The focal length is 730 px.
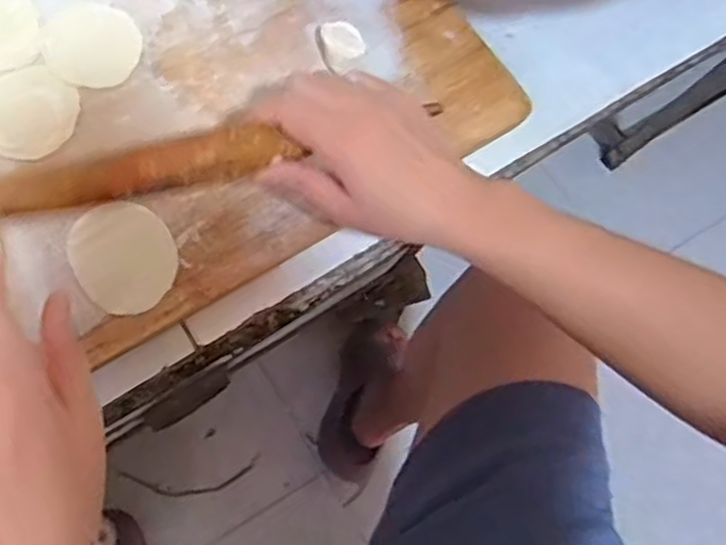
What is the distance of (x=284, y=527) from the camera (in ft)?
3.616

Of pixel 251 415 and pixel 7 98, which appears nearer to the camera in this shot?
pixel 7 98

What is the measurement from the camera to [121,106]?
441 mm

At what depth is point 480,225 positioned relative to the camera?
15.89 inches

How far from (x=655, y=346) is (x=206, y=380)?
0.537 m

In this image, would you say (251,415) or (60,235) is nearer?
(60,235)

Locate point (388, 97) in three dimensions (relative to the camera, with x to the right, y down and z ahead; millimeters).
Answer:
(12, -97, 410)

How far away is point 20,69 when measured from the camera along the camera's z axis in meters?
0.435

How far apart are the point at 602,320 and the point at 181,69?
0.943ft

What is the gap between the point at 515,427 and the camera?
64.1 cm

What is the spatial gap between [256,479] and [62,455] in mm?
834

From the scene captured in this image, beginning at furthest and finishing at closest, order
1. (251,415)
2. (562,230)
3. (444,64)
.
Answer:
(251,415) > (444,64) > (562,230)

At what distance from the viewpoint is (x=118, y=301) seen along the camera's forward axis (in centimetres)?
41.1

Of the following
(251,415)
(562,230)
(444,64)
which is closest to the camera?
(562,230)

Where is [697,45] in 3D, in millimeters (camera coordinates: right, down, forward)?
(237, -169, 589)

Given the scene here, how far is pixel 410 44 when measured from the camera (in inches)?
19.69

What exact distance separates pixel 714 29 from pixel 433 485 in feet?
1.333

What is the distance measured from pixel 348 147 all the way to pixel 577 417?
0.350 meters

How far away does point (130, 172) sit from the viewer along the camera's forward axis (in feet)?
1.155

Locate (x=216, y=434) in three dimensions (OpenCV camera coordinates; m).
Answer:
(-0.224, 0.241, 1.100)

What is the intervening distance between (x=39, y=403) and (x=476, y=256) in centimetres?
23.3

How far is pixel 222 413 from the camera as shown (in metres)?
1.102
